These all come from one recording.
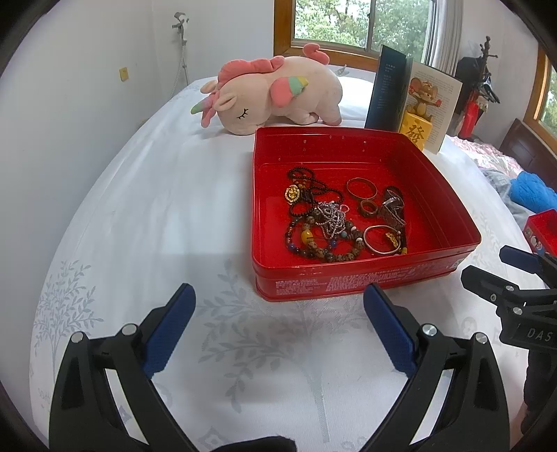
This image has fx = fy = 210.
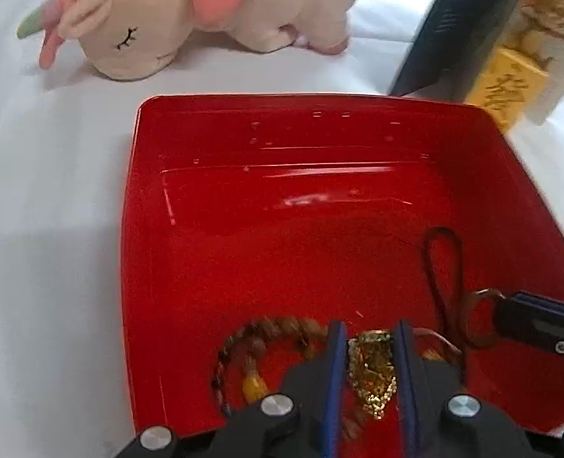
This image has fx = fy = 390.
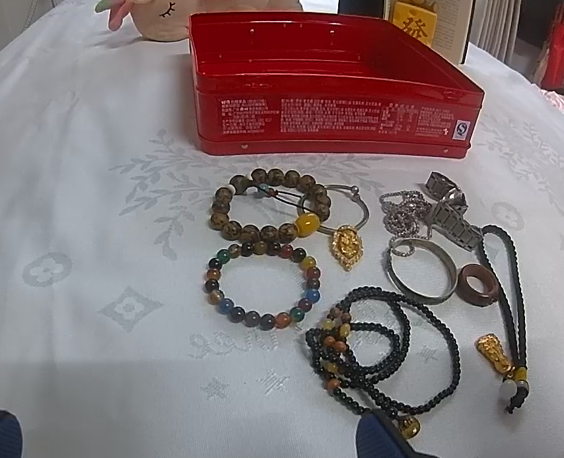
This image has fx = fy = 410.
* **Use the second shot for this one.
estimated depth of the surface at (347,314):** 23 cm.
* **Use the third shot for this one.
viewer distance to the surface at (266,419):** 17 cm.
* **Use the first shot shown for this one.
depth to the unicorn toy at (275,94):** 32 cm.
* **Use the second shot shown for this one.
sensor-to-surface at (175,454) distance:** 7 cm.
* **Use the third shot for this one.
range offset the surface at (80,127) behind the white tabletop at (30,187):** 7 cm.
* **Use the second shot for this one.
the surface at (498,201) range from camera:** 26 cm.
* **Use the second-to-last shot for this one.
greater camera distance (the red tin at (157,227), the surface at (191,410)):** The red tin at (157,227).
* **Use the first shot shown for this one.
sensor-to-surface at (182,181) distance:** 32 cm.
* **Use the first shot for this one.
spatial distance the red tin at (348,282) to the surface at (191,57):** 185 cm.
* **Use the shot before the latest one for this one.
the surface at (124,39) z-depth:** 27 cm.
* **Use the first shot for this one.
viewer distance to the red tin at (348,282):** 17 cm.
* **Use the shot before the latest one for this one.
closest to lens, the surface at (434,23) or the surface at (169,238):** The surface at (169,238).
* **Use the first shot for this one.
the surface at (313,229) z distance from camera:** 25 cm.
